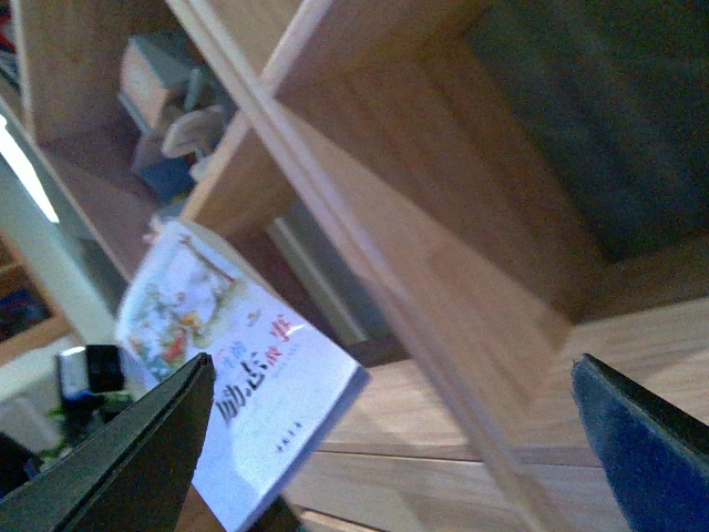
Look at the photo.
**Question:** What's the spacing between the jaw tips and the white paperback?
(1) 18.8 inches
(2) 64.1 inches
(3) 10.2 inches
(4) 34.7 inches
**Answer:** 3

